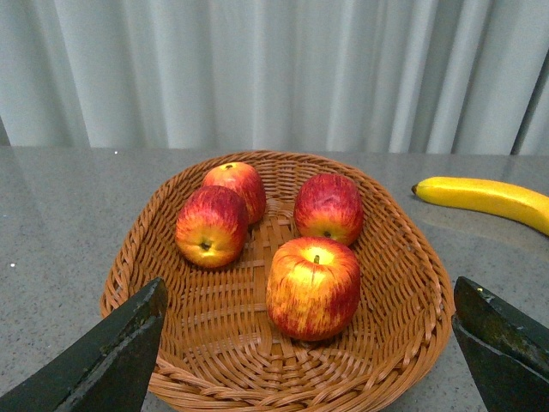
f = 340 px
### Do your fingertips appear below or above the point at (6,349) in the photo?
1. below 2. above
2

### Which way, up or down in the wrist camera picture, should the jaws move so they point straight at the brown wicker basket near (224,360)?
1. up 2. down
2

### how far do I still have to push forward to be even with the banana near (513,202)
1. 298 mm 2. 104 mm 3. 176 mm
1

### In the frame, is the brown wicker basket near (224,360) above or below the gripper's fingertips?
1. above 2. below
2

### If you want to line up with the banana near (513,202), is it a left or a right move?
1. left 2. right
2

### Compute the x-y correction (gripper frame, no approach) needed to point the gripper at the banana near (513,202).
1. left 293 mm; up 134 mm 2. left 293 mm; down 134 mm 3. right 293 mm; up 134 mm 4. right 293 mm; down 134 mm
4

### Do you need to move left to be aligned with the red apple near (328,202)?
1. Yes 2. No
2

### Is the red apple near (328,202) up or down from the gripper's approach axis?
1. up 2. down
2

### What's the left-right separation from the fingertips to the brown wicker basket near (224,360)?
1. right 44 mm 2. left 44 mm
2

